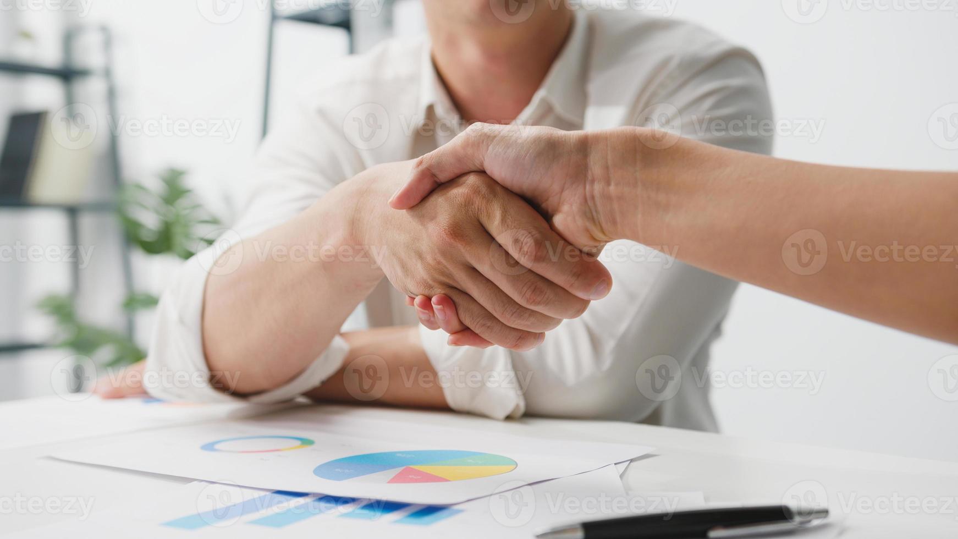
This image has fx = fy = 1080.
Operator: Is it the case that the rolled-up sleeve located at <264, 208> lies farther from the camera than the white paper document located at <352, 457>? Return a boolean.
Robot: True
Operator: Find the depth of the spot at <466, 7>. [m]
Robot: 0.908
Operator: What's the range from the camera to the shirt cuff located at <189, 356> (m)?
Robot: 0.816
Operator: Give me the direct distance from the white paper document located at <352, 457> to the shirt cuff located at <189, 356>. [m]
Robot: 0.230
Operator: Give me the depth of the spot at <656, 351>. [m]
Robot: 0.826
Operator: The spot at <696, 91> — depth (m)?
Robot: 0.889
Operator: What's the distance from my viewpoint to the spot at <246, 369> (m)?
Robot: 0.801
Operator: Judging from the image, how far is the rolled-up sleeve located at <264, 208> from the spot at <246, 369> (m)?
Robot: 0.175
